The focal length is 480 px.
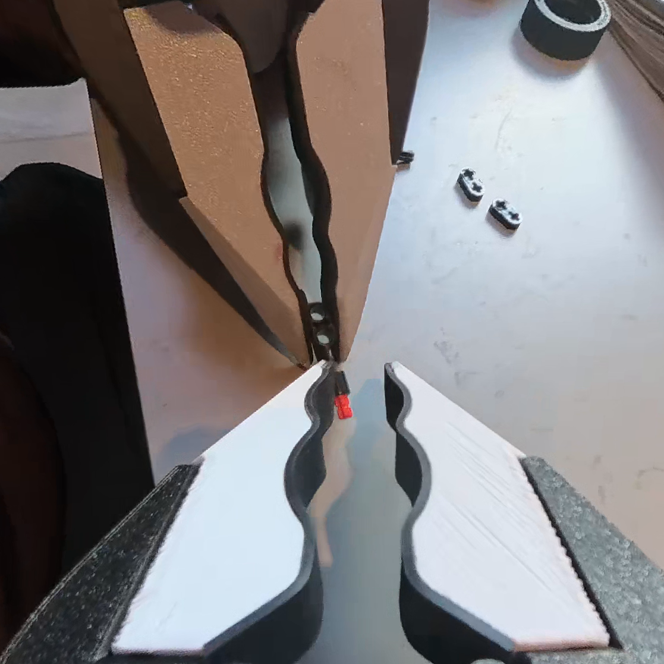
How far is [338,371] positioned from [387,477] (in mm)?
42

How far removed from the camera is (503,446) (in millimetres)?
96

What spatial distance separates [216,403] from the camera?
164 mm

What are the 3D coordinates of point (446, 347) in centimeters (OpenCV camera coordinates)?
(4.4, 0.8, 18.2)

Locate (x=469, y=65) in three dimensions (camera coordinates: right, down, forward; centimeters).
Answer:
(7.0, -12.9, 26.3)

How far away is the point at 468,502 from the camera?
0.081m

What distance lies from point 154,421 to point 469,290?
128 mm

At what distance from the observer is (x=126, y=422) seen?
0.257 m

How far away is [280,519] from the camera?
78mm

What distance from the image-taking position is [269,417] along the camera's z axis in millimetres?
108

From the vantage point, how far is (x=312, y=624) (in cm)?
6.7

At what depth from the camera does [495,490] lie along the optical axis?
0.272 feet

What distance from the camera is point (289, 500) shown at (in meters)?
0.083

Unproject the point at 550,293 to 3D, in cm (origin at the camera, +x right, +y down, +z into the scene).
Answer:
(9.1, -1.4, 19.9)

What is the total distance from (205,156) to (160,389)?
0.074 metres
